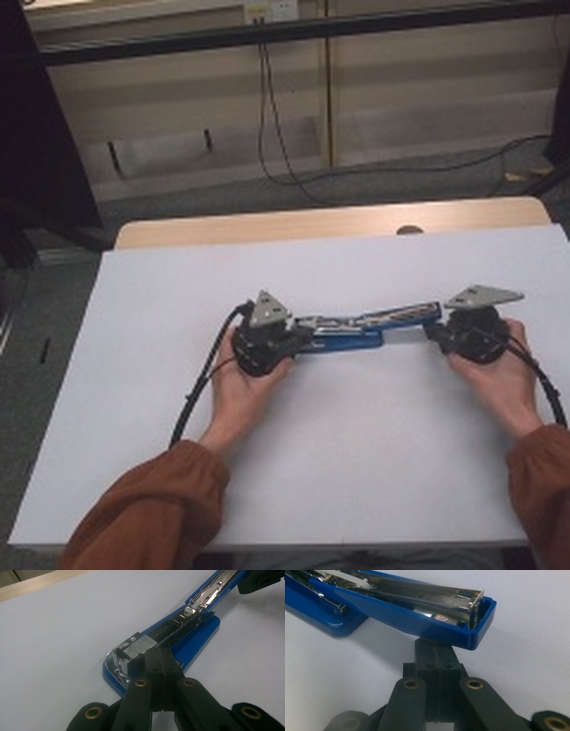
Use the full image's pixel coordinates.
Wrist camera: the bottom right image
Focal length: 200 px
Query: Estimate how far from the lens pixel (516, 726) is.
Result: The estimated depth of pixel (516, 726) from the camera is 2.1 in.
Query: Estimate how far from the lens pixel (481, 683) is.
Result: The estimated depth of pixel (481, 683) from the camera is 2.9 in.
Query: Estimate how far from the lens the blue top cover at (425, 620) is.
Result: The estimated depth of the blue top cover at (425, 620) from the camera is 3.2 in.
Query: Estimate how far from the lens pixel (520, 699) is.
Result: The estimated depth of pixel (520, 699) from the camera is 4.8 in.
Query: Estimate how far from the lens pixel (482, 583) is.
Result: The estimated depth of pixel (482, 583) from the camera is 7.0 in.
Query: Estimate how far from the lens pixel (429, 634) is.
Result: The estimated depth of pixel (429, 634) from the camera is 3.4 in.
